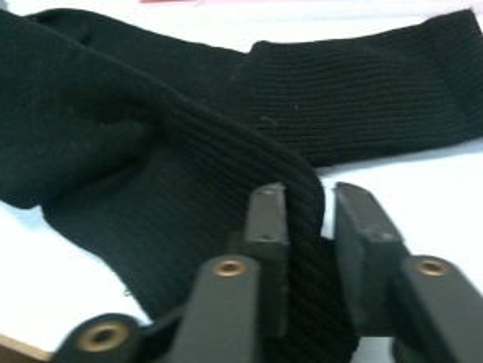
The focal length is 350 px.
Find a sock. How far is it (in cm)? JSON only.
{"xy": [78, 136], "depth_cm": 14.1}
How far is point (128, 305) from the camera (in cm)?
10.1
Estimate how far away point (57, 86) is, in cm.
14.8
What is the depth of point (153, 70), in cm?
17.4
